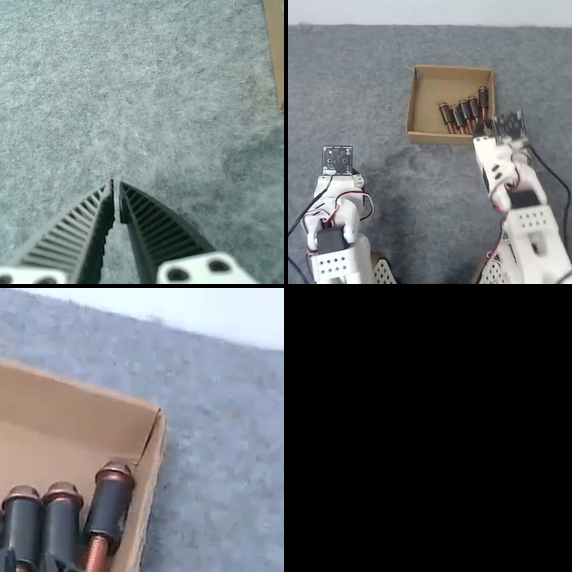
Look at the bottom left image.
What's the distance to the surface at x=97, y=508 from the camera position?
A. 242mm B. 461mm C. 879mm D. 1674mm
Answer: A
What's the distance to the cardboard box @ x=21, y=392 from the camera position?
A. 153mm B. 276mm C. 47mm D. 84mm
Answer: B
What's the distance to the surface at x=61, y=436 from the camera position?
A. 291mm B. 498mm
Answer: A
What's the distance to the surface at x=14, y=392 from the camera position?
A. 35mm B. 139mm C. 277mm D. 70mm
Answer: C
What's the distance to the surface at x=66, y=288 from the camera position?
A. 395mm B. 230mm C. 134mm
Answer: A
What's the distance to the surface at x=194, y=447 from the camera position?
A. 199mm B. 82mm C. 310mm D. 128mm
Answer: C
